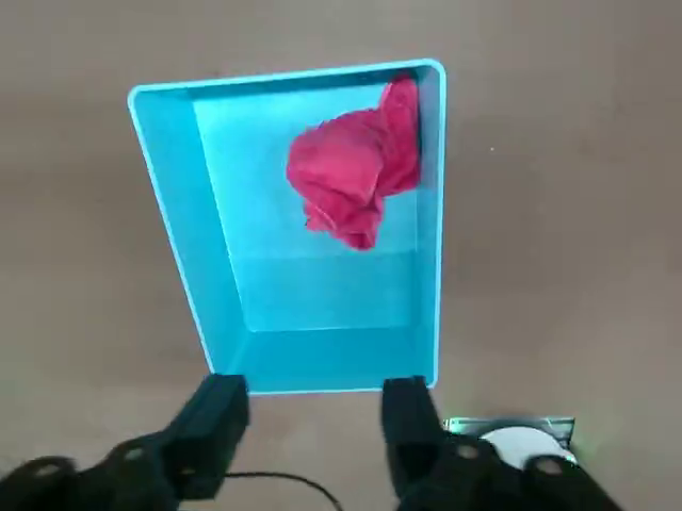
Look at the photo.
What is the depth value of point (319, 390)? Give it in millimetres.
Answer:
~451 mm
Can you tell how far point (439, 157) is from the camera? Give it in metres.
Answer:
~0.327 m
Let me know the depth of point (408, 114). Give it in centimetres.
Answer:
~39.3 cm
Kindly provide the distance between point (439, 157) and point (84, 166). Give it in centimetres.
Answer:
~37.9 cm
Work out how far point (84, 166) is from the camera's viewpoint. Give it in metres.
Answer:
~0.446 m
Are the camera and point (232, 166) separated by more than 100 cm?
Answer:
nope
